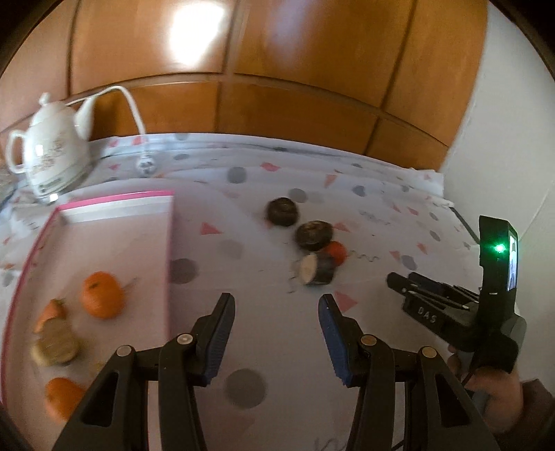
So how far away from us is the surface at (x=364, y=166) in this picture?
A: 0.483 metres B: 0.271 metres C: 0.859 metres
A: 0.483 metres
I want to know how far the surface at (x=293, y=67) is from the surface at (x=247, y=153).
A: 0.311 metres B: 0.154 metres C: 0.442 metres D: 0.219 metres
D: 0.219 metres
Which is farther from the spot the photo was taken from, the surface at (x=143, y=280) or the surface at (x=293, y=67)?
A: the surface at (x=293, y=67) B: the surface at (x=143, y=280)
A: the surface at (x=293, y=67)
Which of the surface at (x=338, y=341) or the surface at (x=120, y=277) is the shorter distance from the camera?
A: the surface at (x=120, y=277) B: the surface at (x=338, y=341)
B: the surface at (x=338, y=341)
Going by depth from the camera, is the surface at (x=247, y=153) the nearer one relative to the surface at (x=355, y=303)?
A: No B: Yes
A: No
